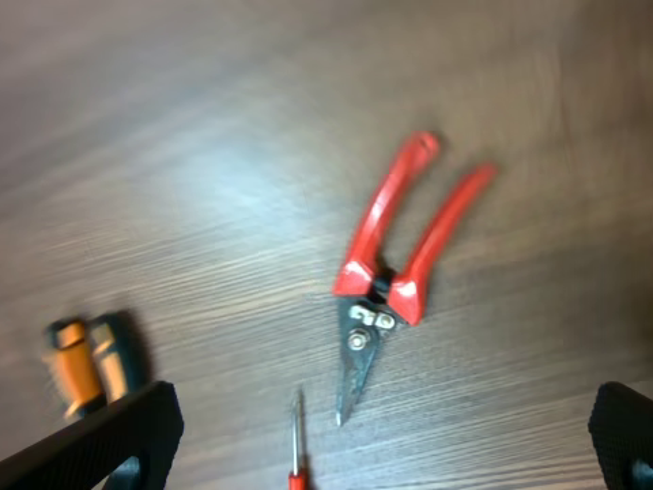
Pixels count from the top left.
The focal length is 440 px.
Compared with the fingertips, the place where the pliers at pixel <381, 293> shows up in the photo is higher.
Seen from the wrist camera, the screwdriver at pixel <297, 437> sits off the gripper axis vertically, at 0.155 metres down.
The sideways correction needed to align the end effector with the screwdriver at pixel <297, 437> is 0.057 metres to the left.
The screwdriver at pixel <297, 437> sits 0.274 metres from the camera.
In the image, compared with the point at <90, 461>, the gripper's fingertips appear higher.
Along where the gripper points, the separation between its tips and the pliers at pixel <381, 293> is 0.135 metres.
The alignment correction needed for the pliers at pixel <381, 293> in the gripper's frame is 0.004 metres to the left and 0.057 metres down.
